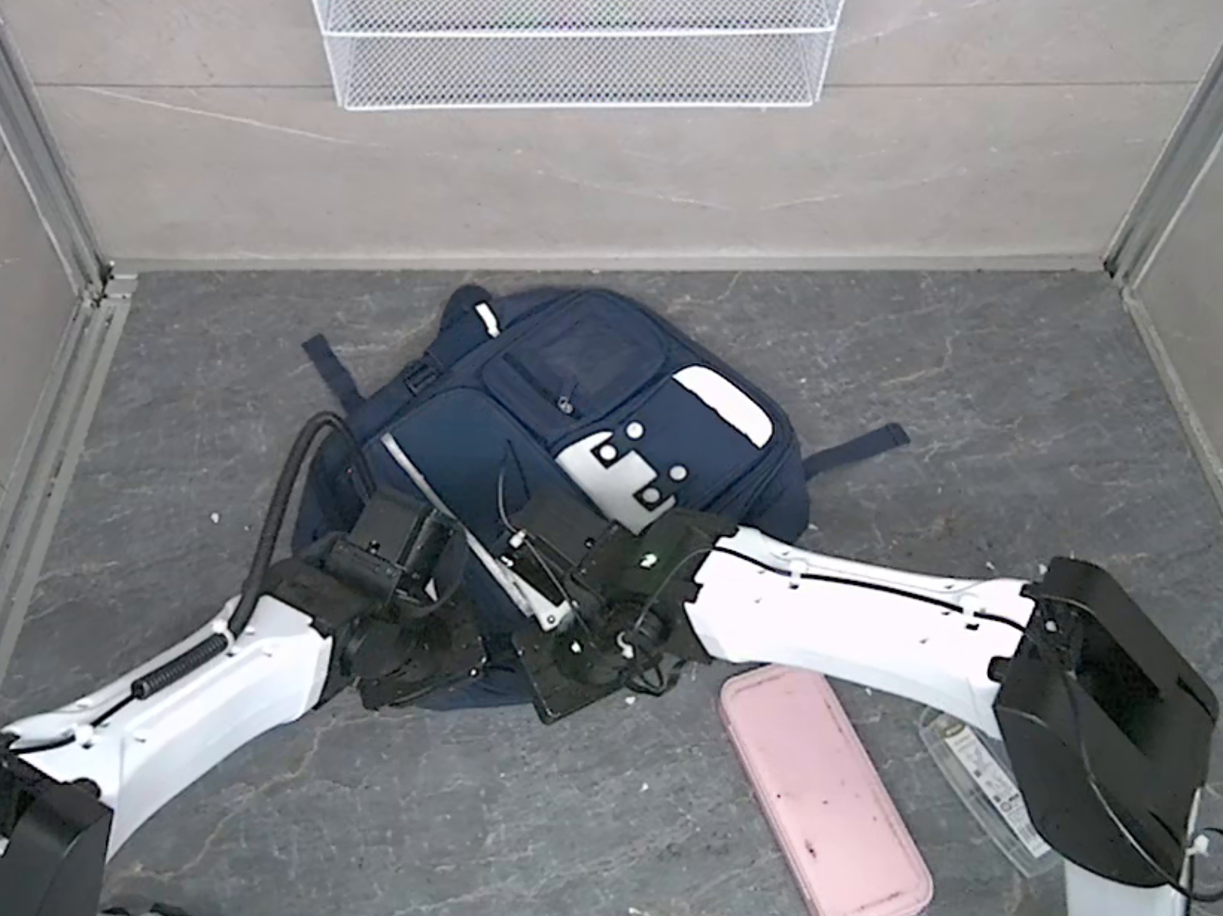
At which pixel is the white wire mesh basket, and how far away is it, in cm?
(747, 15), 90.6 cm
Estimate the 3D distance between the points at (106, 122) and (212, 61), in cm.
14.6
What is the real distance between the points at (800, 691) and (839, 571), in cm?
35.4
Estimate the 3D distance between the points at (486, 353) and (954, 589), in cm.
62.0
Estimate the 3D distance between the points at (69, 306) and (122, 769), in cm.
91.4
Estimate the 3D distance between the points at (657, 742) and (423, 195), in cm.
62.5
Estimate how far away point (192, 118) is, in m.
1.114
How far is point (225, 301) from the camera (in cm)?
121.2
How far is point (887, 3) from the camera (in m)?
1.018
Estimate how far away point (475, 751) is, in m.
0.886
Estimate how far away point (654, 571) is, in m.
0.629
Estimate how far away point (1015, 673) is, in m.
0.483
